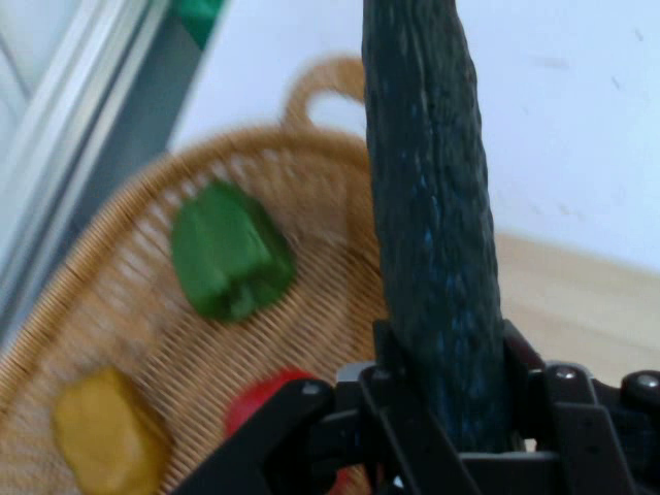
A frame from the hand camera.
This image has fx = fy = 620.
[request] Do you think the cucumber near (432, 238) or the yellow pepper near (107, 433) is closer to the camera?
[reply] cucumber
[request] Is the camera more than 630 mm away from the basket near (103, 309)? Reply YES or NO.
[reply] NO
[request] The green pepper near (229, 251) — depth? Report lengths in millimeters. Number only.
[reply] 383
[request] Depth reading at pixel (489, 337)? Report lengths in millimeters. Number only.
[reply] 147
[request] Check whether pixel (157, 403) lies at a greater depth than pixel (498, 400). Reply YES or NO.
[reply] YES
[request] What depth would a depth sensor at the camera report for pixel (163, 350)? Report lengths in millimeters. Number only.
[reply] 444
